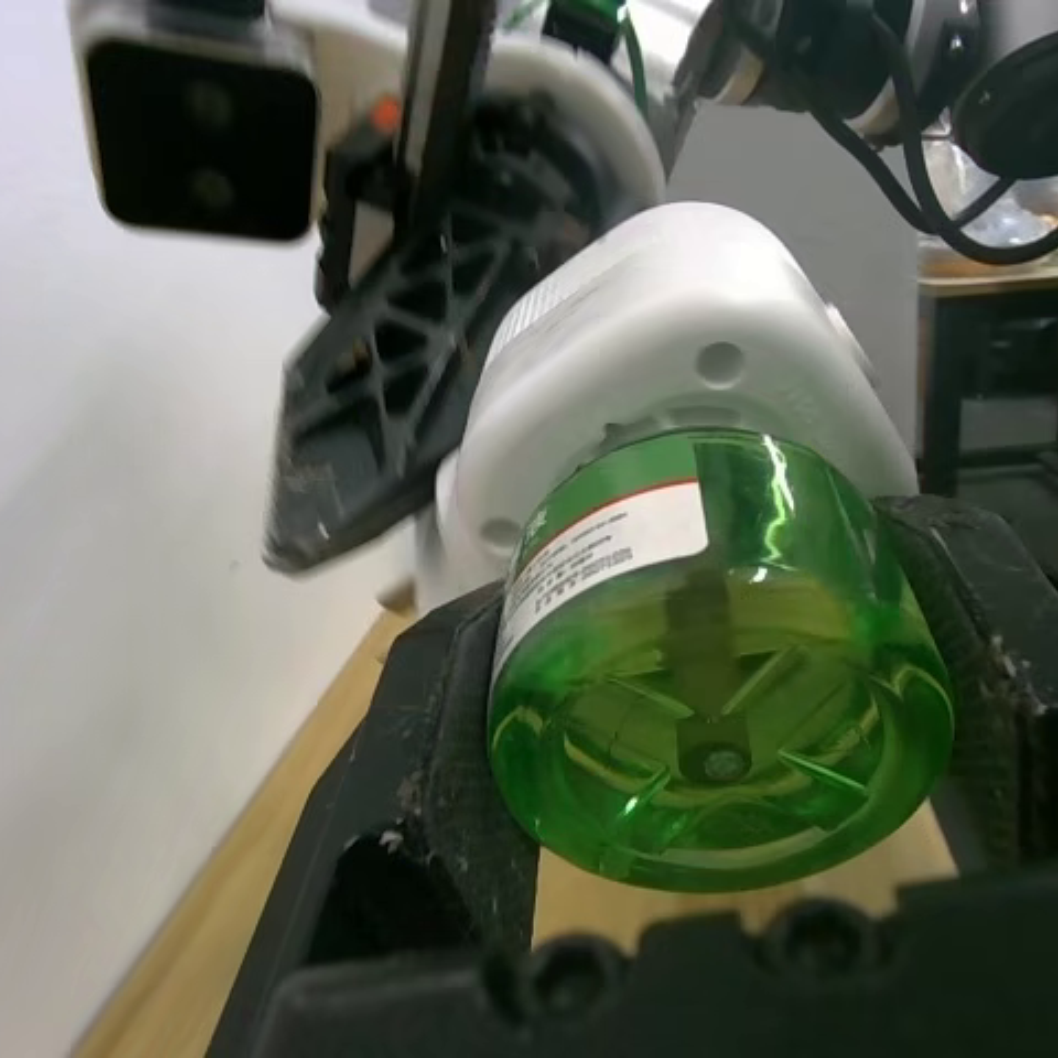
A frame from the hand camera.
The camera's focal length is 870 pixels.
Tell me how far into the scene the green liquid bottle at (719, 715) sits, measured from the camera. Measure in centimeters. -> 8.2 centimetres
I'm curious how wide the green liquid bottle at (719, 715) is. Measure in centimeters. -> 4.0 centimetres
